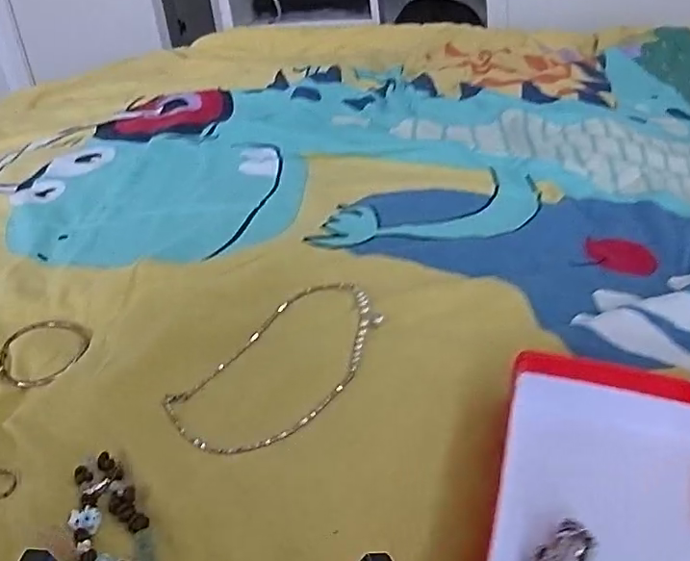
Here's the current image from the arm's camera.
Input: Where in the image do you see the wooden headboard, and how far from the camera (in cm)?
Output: I can't see the wooden headboard here.
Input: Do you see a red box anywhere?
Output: yes
